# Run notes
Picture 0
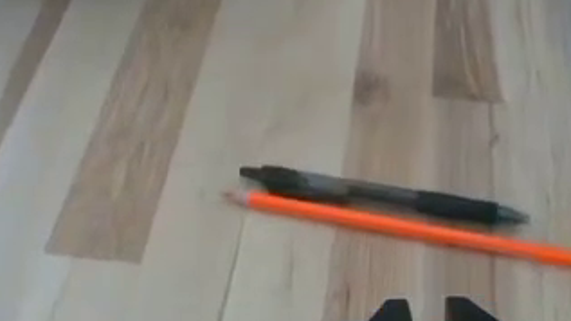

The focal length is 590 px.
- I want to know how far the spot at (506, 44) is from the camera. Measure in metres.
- ~0.342m
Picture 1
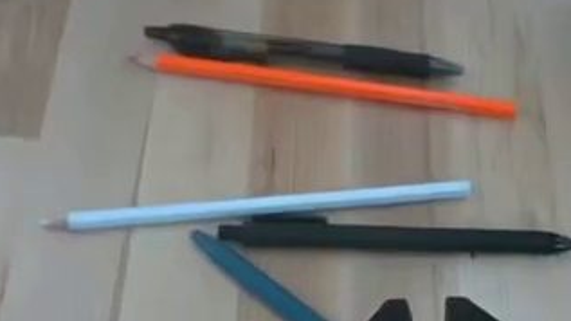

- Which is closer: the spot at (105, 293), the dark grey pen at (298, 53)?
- the spot at (105, 293)
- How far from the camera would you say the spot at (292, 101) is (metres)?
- ~0.266m
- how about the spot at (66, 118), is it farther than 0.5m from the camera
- nope
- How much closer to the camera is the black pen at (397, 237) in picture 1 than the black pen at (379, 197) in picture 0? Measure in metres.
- 0.056m
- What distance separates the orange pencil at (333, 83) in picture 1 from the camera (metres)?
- ~0.264m
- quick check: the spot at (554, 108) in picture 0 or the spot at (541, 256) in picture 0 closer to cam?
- the spot at (541, 256) in picture 0
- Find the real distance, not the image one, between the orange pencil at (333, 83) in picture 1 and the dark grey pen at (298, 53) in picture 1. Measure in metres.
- ~0.023m
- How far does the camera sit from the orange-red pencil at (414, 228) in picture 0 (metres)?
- ~0.274m
